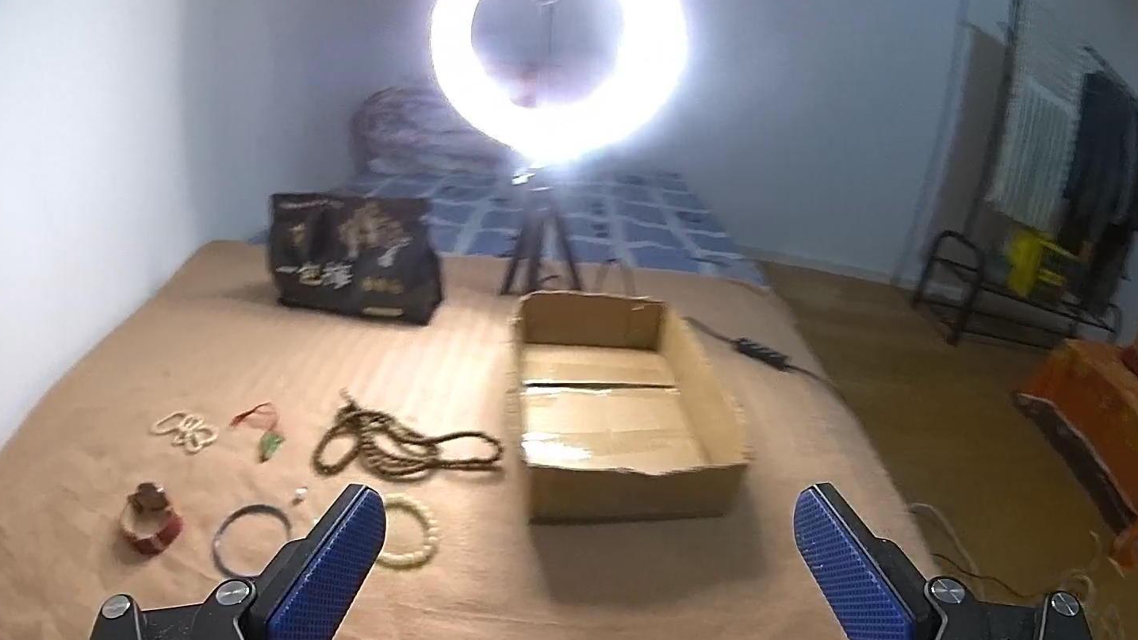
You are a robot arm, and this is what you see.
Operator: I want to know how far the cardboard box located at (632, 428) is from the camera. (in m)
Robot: Close to 0.438 m.
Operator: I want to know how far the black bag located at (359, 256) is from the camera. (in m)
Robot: Close to 0.531 m.
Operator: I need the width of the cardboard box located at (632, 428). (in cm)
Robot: My estimate is 19.3 cm.
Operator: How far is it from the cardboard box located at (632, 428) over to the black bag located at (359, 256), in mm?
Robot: It's about 374 mm.
